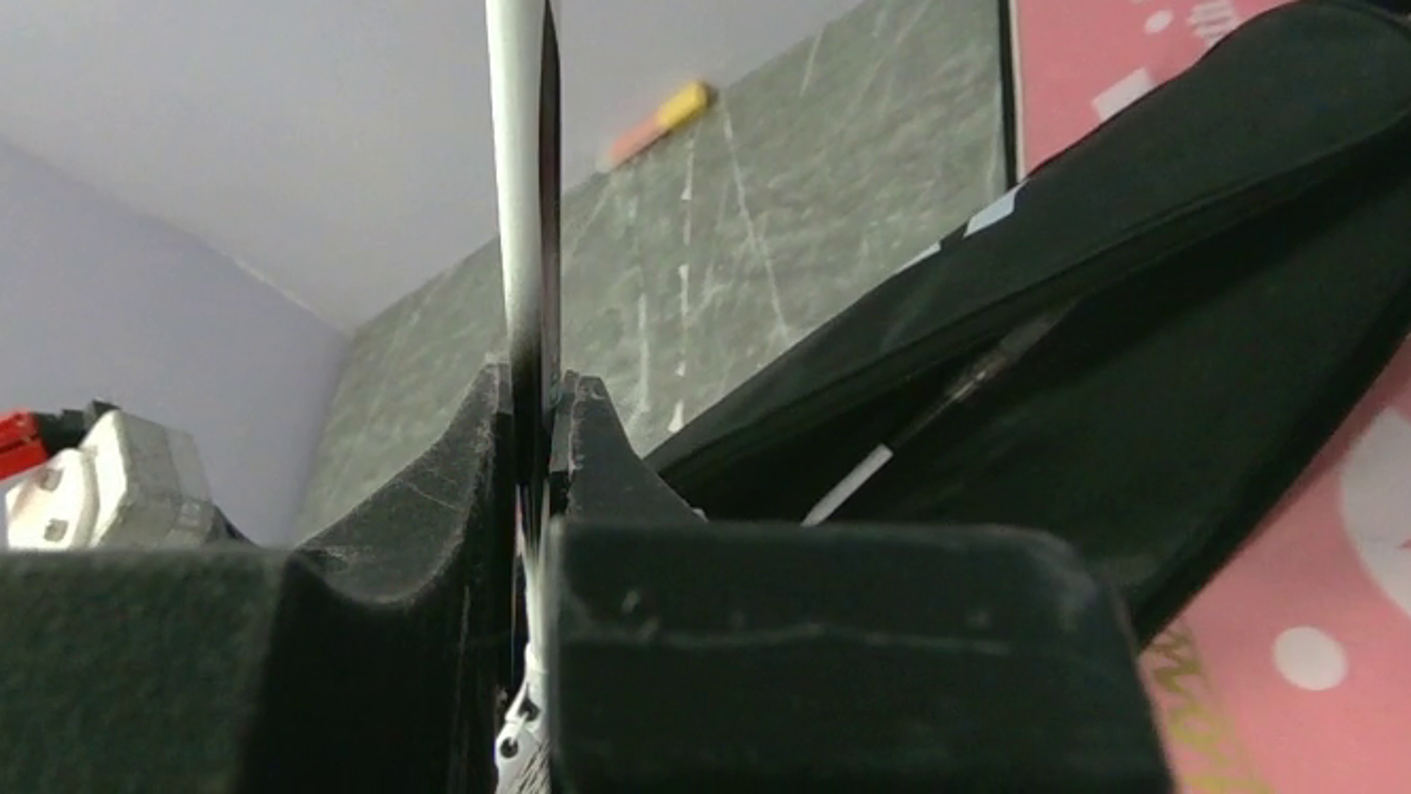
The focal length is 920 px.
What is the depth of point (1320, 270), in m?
0.305
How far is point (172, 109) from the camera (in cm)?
82.0
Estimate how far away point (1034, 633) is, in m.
0.031
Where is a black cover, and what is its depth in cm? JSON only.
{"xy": [1244, 226], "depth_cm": 31.3}
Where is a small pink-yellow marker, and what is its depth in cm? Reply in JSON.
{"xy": [688, 102], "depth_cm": 73.0}
